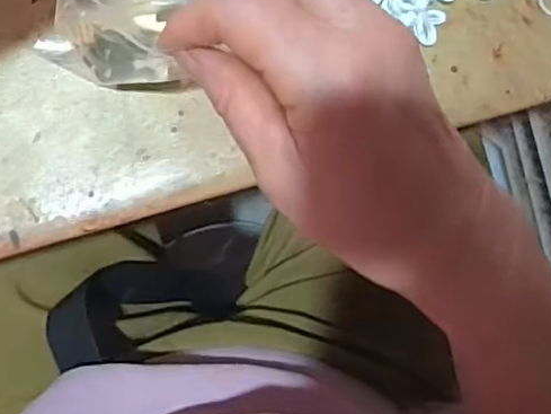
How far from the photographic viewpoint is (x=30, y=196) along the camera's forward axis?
1.008 ft

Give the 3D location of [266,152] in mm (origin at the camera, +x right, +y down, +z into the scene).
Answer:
(-3, -19, 212)

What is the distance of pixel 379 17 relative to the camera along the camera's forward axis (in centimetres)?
19.4

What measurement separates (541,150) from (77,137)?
51.8 cm

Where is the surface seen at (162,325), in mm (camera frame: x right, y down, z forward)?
(-81, 82, 490)

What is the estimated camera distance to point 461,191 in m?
0.208

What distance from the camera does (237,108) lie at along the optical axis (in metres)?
0.216

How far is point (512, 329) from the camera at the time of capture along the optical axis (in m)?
0.235

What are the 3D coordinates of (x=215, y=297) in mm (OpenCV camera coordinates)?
(-47, 68, 535)

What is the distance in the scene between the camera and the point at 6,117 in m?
0.307

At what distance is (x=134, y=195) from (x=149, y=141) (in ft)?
0.087

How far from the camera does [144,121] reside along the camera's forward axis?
0.312 meters

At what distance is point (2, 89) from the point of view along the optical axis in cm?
30.6

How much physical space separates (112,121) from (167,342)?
18.6 centimetres

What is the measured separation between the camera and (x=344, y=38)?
0.186m
